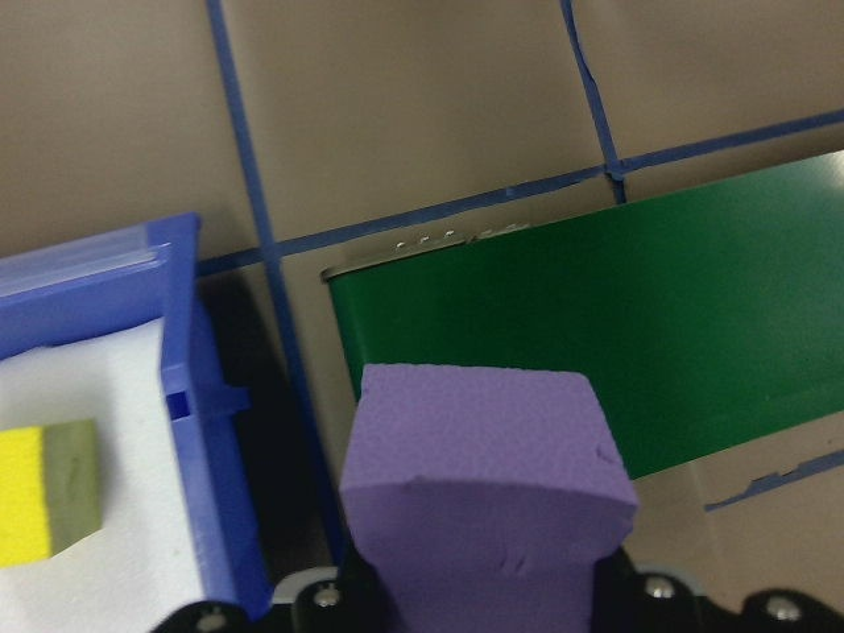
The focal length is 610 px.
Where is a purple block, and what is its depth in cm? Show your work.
Location: (482, 482)
Opposite edges: (343, 498), (637, 498)
Apparent size = 637 - 343 = 294 px
Physical size ~ 5.8 cm
Depth = focal length * physical size / apparent size = 610 * 5.8 / 294 = 12.0 cm
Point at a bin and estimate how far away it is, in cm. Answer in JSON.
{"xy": [198, 435], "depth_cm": 24.3}
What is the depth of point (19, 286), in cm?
31.1
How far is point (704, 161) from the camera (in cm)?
43.0
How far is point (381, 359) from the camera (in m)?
0.322
